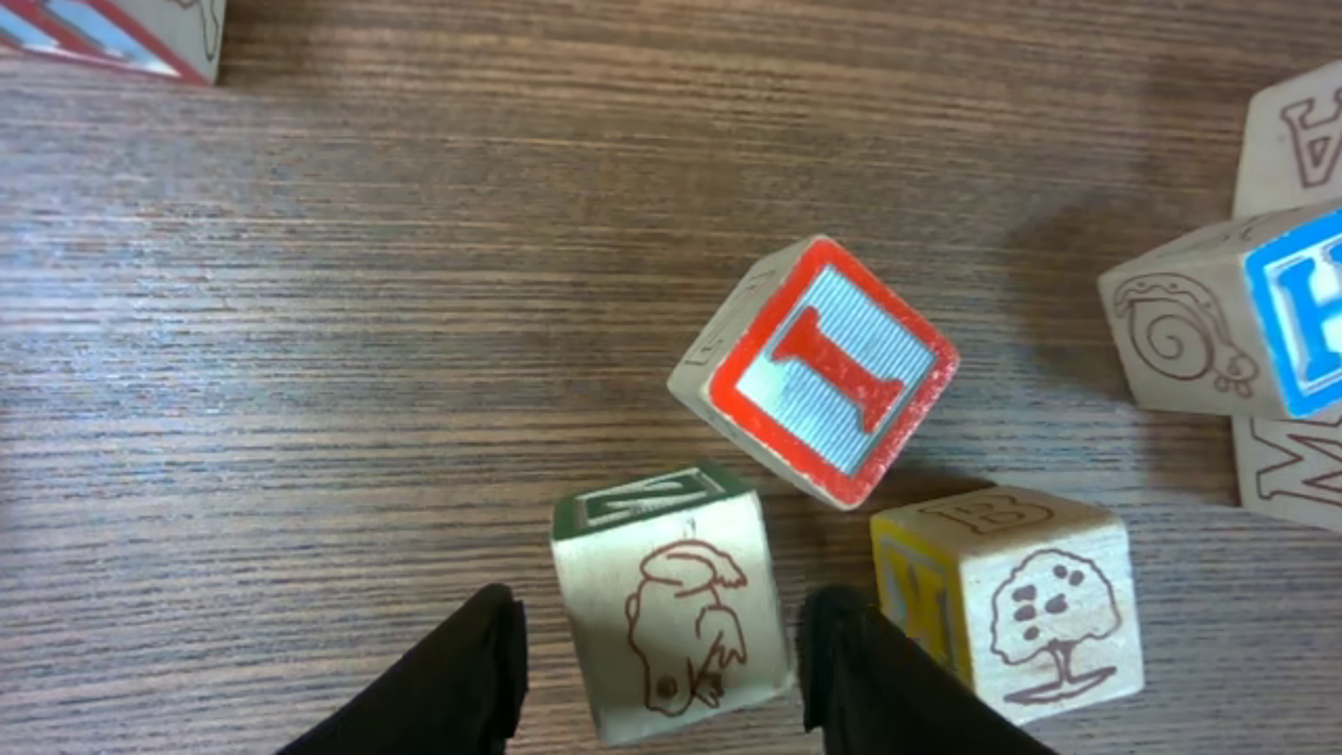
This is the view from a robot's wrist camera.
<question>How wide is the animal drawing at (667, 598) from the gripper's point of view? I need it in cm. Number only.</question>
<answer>1.6</answer>
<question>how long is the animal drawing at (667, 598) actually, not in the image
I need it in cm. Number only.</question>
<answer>2.4</answer>
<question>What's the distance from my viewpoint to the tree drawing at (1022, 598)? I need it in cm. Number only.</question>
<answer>10.5</answer>
